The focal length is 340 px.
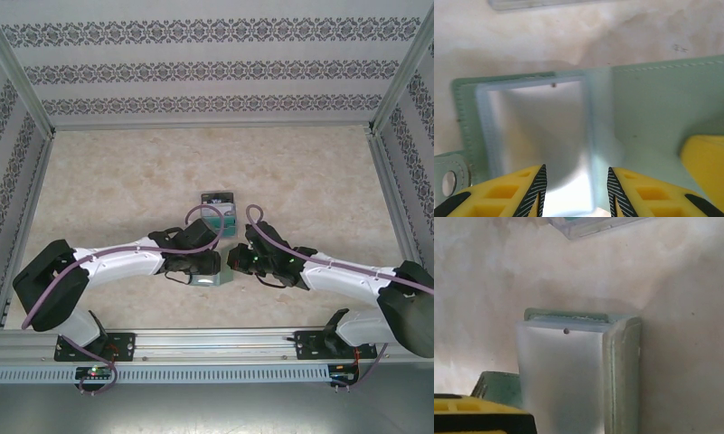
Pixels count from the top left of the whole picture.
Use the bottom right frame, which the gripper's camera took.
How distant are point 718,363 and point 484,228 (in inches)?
6.95

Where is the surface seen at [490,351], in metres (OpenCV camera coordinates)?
(-0.059, 0.018, 0.236)

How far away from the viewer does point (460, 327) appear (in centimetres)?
26.3

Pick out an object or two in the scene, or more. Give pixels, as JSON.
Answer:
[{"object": "grey-green card holder", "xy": [623, 391]}]

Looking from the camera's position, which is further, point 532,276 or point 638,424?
point 532,276

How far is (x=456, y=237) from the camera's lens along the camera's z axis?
0.860 ft

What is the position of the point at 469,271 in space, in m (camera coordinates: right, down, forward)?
(-0.076, -0.037, 0.252)

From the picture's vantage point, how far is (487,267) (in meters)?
0.24

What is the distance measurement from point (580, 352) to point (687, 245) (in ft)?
0.20

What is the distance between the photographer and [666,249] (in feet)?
0.46

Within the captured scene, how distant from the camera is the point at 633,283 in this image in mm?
152

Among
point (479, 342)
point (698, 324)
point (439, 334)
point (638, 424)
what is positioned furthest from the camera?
point (439, 334)

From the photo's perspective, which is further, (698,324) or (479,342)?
(479,342)

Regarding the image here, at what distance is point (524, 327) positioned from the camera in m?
0.17

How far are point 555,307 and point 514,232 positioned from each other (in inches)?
2.27

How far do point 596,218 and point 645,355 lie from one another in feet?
0.22

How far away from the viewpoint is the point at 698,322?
0.13 meters

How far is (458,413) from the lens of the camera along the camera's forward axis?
0.14 meters
